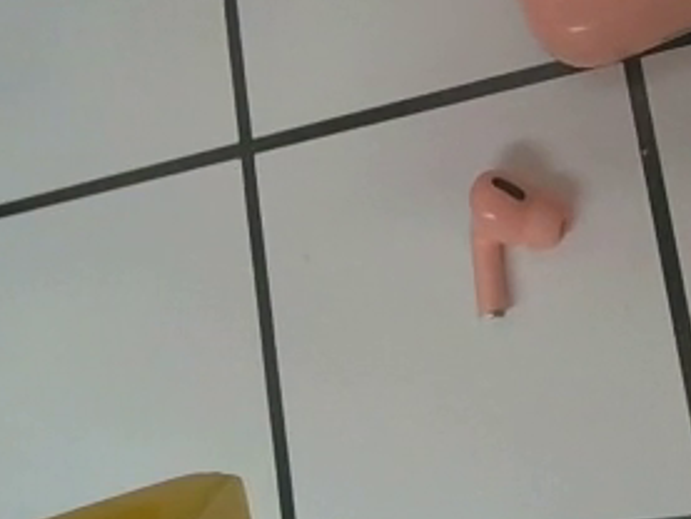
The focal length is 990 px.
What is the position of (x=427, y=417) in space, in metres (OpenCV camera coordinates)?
(0.019, 0.035, 0.227)

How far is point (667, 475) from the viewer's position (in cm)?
20.0

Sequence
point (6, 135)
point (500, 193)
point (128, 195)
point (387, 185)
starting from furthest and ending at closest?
point (6, 135), point (128, 195), point (387, 185), point (500, 193)

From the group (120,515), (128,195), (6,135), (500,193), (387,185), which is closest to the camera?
(120,515)

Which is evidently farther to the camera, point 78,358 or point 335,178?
point 78,358

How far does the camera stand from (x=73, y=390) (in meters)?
0.276

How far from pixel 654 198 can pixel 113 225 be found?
0.472 feet

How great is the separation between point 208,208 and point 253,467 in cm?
6.5

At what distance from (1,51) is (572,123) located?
17.2 cm

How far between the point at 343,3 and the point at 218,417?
106mm

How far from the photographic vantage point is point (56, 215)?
283 millimetres

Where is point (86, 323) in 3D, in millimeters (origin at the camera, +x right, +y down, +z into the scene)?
(-67, 16, 275)

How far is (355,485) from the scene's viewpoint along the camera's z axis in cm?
23.5

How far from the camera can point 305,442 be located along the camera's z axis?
24.2cm

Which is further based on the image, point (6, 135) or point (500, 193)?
point (6, 135)

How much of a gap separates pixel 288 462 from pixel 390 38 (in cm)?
10.4

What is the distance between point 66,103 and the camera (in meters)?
0.283

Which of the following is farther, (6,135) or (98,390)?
(6,135)

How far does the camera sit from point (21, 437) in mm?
284

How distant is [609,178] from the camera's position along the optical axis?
0.681 feet

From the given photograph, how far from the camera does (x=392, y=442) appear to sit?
0.757 feet

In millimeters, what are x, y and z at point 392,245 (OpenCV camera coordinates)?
(11, -3, 233)

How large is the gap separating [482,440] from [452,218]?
0.050 m
